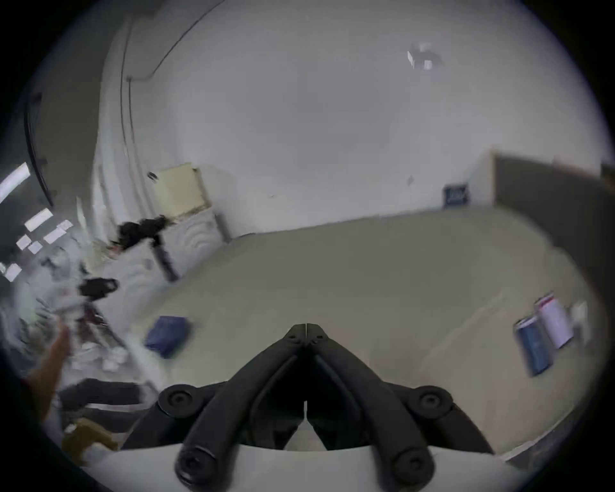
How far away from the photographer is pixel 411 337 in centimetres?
33.4

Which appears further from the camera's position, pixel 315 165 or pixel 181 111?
pixel 181 111

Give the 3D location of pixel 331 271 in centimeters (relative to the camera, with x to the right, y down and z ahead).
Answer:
(9.2, 9.3, 68.2)

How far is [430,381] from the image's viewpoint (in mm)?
227

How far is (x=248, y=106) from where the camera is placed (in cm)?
108.0

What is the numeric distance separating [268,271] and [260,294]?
168 millimetres

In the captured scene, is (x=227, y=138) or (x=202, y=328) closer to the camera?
(x=202, y=328)

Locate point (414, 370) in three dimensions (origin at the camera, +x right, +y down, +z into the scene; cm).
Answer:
(20.9, 24.2, 26.3)

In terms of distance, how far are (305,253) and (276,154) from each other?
79.2cm

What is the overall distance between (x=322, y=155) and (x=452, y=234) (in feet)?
2.927

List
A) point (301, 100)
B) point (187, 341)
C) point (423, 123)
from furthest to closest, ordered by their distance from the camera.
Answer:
point (301, 100)
point (423, 123)
point (187, 341)

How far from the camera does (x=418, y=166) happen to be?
2.974 feet

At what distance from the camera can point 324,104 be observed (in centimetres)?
92.9

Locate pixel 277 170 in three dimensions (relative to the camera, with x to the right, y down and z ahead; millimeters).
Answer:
(-216, -553, 1247)

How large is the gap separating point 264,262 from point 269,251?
5.31 inches

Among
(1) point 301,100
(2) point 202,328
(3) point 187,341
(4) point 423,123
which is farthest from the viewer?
(1) point 301,100

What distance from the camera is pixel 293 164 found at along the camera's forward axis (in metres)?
1.188

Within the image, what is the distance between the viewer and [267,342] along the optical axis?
42.3cm

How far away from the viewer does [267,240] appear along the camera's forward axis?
125.7cm

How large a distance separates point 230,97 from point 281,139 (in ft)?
2.142

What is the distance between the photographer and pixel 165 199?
1230 mm

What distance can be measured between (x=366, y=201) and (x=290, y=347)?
45.82 inches

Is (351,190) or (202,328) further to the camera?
(351,190)
